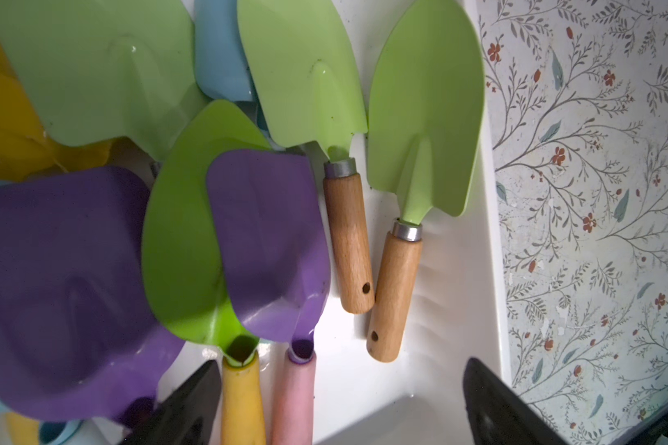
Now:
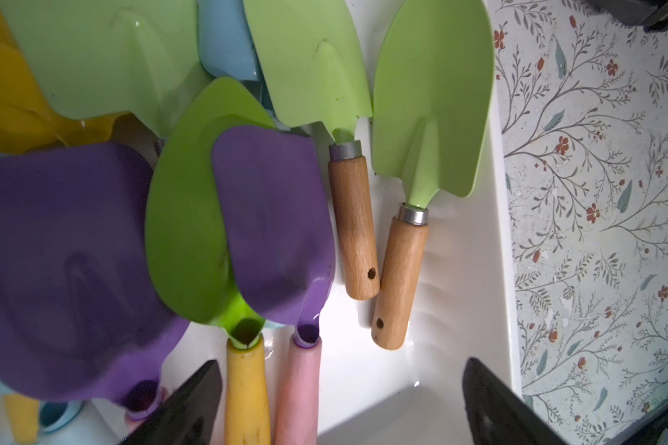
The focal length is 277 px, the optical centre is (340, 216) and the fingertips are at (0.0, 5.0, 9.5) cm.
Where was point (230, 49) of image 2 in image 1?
[225, 70]
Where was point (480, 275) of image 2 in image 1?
[473, 292]
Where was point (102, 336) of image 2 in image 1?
[99, 356]
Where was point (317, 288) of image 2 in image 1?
[312, 304]
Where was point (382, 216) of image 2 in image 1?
[377, 230]
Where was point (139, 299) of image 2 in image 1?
[136, 320]
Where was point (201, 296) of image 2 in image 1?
[196, 315]
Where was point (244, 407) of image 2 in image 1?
[239, 422]
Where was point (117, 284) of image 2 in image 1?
[115, 305]
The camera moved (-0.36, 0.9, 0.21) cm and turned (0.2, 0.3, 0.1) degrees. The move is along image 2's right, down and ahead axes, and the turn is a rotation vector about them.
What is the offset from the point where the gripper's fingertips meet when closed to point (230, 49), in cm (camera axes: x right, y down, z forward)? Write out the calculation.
In image 1: (225, 70)
Lens distortion: small
With the camera's turn undone = (225, 70) rotated by (-0.2, -0.3, -0.1) degrees = (223, 71)
Parallax in y = 71 - 49 = 22 px
Pixels from centre = 71 - 216 = -145 px
Depth = (focal length * move down - pixels from centre * move ahead) / parallax = (277 * 0.9 - (-145) * 0.21) / 22 = (249.3 - (-30.45)) / 22 = 279.75 / 22 = 12.7 cm
Right of the camera: about -5.1 cm
Down from the camera: about -7.2 cm
Offset = (right, down, depth) - fingertips = (-5.1, -7.2, 12.7) - (0.0, 5.0, 9.5) = (-5.1, -12.2, 3.2) cm
Between the fingers? no
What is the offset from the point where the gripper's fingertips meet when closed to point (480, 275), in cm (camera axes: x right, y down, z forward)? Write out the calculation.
In image 1: (473, 292)
Lens distortion: small, but non-square pixels can throw off triangulation
Estimated depth: about 14.5 cm
Right of the camera: about 7.4 cm
Down from the camera: about 2.9 cm
Offset = (right, down, depth) - fingertips = (7.4, 2.9, 14.5) - (0.0, 5.0, 9.5) = (7.4, -2.1, 5.0) cm
Between the fingers? no
